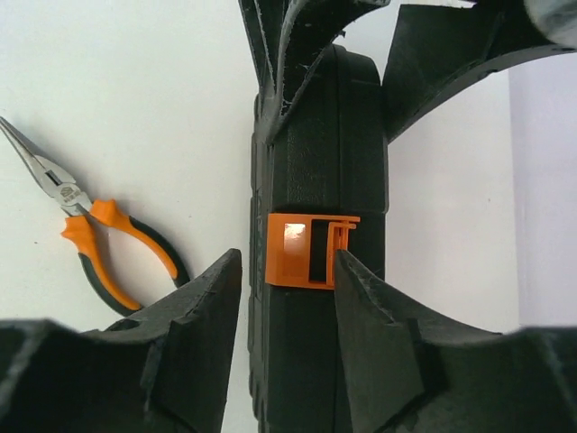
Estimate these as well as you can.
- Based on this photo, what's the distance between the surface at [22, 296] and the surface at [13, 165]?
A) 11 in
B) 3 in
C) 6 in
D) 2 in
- B
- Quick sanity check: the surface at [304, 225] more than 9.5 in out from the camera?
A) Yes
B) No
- B
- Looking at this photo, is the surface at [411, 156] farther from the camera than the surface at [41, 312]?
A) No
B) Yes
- B
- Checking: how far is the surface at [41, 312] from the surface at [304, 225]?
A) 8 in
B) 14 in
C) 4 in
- A
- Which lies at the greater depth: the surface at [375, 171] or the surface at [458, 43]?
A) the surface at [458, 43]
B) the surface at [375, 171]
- B
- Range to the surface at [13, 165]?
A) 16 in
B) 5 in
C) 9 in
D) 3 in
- C
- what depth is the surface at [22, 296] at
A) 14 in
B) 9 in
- B
